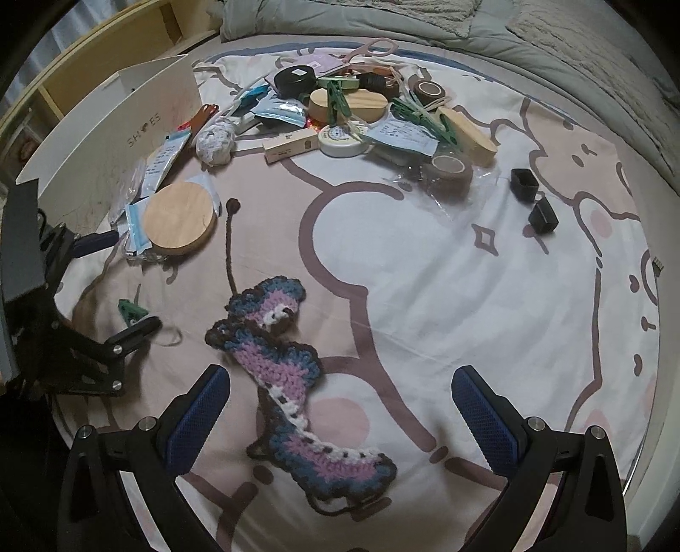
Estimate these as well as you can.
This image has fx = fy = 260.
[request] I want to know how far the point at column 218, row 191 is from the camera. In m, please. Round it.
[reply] About 0.23 m.
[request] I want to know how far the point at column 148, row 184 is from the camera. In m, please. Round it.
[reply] About 0.23 m.
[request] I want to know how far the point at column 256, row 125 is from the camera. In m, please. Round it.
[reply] About 0.26 m.
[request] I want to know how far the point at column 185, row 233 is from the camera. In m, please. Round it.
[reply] About 0.20 m.
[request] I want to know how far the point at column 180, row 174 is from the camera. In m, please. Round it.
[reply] About 0.24 m.
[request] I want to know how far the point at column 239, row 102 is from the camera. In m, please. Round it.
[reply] About 0.25 m.
